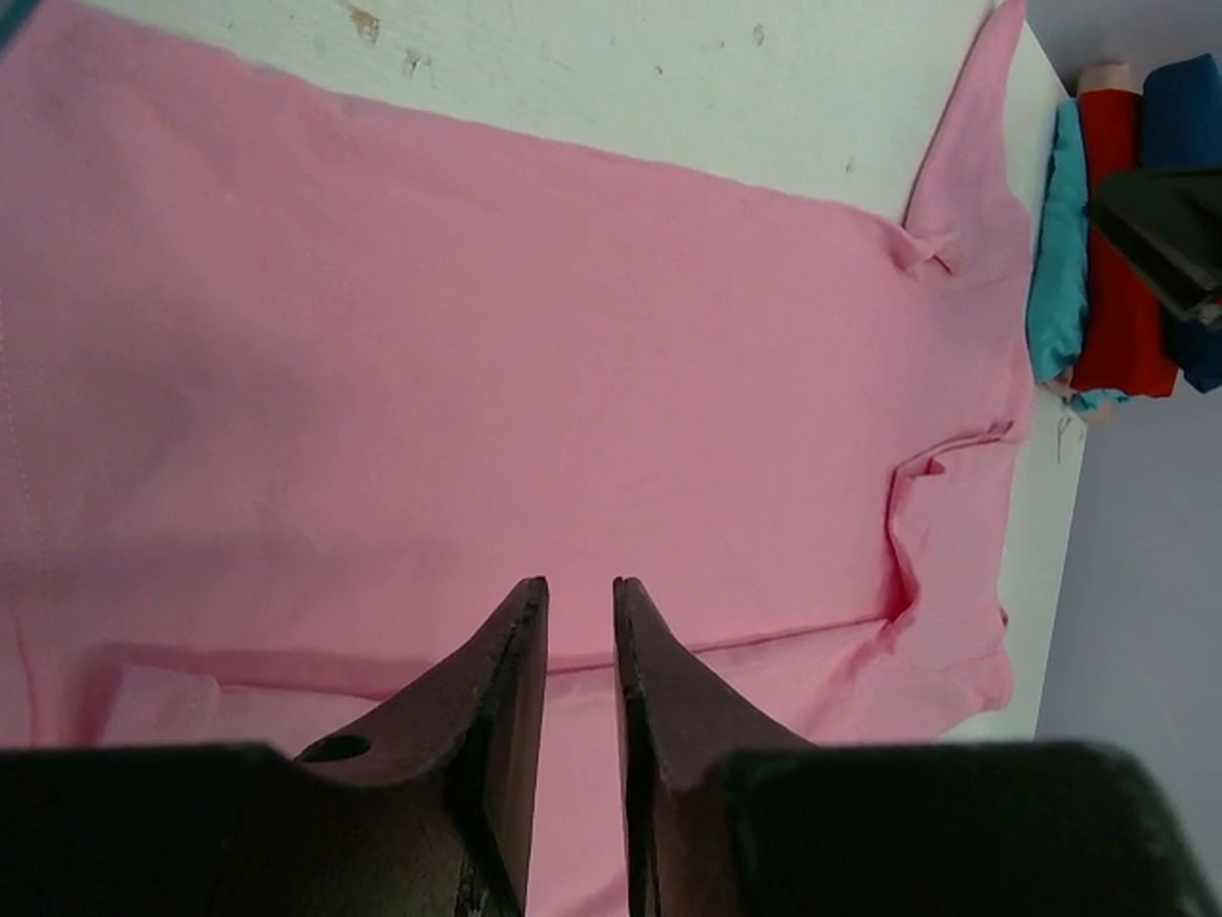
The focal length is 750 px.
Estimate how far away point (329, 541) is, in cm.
20.5
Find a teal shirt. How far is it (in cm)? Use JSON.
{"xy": [1056, 249], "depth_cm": 57.3}
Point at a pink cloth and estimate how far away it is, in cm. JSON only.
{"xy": [478, 383], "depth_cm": 23.4}
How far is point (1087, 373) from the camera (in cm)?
59.5
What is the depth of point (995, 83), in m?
0.477
